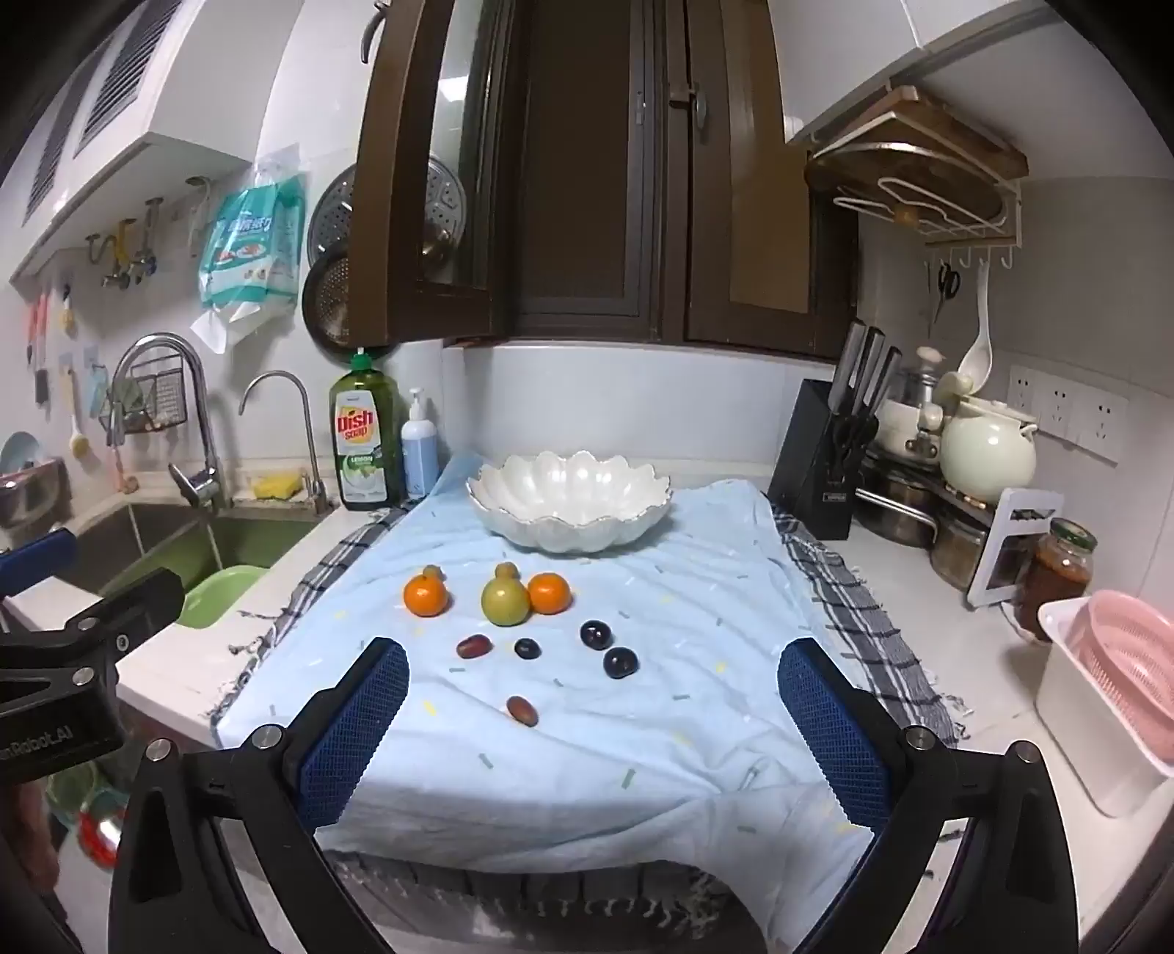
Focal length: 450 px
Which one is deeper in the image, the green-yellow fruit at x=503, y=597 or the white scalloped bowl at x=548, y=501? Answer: It would be the white scalloped bowl.
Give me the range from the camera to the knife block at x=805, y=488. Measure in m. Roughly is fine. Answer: That's 0.63 m.
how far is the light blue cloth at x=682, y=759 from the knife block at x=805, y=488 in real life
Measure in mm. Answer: I get 485 mm.
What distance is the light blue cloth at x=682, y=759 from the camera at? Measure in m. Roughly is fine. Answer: Approximately 0.27 m.
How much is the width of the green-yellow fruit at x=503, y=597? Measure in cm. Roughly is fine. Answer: Around 5 cm across.
